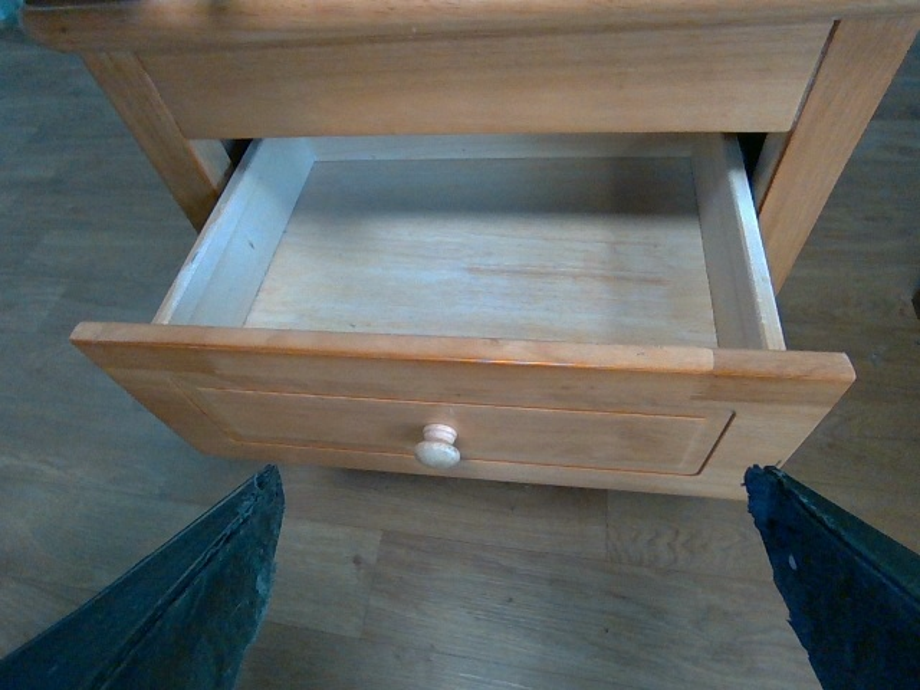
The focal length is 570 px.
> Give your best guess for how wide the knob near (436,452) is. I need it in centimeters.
2.1 cm
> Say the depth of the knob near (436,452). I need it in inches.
11.9 in
